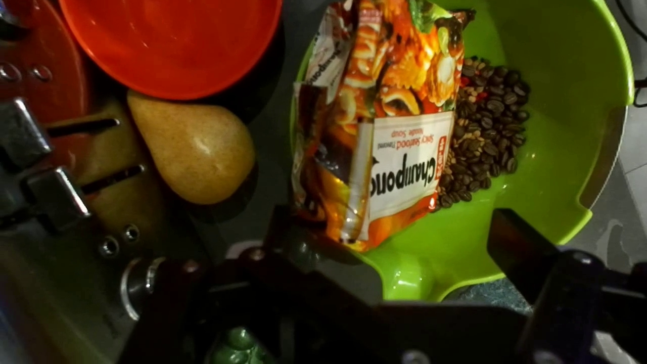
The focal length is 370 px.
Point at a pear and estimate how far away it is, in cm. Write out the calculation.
Position in the image: (196, 146)
Edge pixels: (146, 144), (254, 163)
Apparent size = √((254 - 146)² + (163 - 144)²) = 110 px
True size ≈ 7.4 cm
Distance from the camera = focal length × true size / apparent size = 370 × 7.4 / 110 = 24.9 cm
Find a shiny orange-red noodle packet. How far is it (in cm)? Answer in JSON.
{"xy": [399, 101], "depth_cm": 18.4}
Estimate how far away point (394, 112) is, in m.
0.18
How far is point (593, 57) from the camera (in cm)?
21.5
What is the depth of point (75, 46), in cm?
23.3
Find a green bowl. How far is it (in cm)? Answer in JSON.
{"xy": [566, 65], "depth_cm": 23.2}
